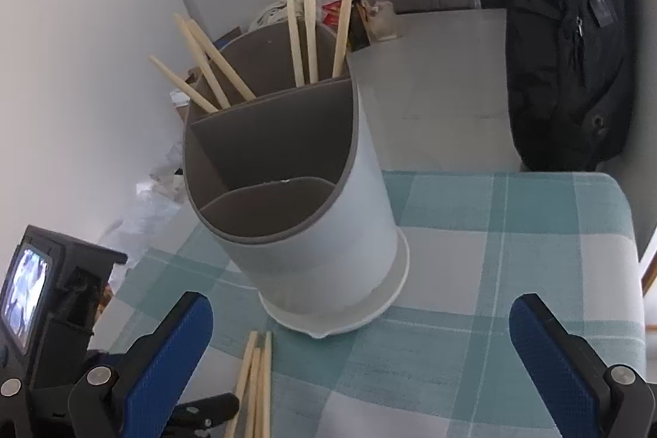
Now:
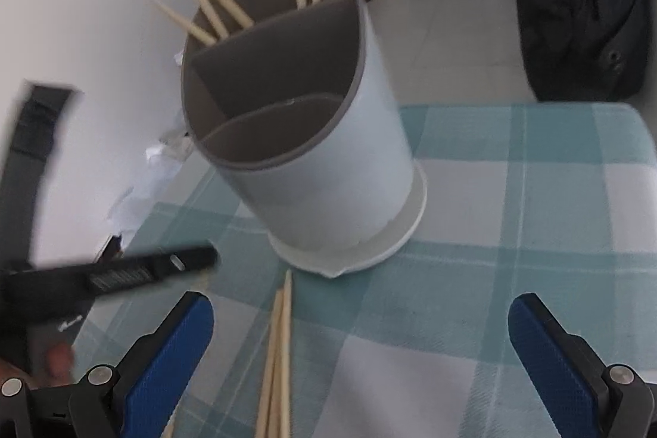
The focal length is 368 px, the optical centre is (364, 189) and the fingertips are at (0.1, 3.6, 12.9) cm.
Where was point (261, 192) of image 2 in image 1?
[256, 261]
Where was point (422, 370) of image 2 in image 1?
[399, 425]
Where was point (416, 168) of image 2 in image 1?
[400, 236]
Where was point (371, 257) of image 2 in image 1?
[356, 321]
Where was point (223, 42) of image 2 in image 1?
[224, 112]
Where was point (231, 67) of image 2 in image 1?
[231, 138]
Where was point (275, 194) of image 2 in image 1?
[269, 264]
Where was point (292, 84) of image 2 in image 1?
[288, 163]
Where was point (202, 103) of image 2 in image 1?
[202, 171]
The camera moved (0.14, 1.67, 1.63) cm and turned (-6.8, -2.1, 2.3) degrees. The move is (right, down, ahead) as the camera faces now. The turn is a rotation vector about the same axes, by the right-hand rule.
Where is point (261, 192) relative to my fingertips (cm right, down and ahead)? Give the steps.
Same point in image 1: (256, 261)
Lens distortion: too large to triangulate
Depth ≈ 17.3 cm
Right of the camera ≈ -5.0 cm
Down from the camera ≈ 0.1 cm
From the fingertips = (right, down, depth) - fingertips = (-5.0, 0.1, 17.3) - (0.1, 3.6, 12.9) = (-5.1, -3.5, 4.4) cm
Would closing now pinch that exact spot? no
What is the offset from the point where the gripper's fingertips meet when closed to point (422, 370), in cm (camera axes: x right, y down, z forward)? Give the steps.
Same point in image 1: (399, 425)
Lens distortion: too large to triangulate
Depth ≈ 17.4 cm
Right of the camera ≈ 3.0 cm
Down from the camera ≈ 9.4 cm
From the fingertips = (right, down, depth) - fingertips = (3.0, 9.4, 17.4) - (0.1, 3.6, 12.9) = (2.9, 5.8, 4.5) cm
Would closing now pinch that exact spot? no
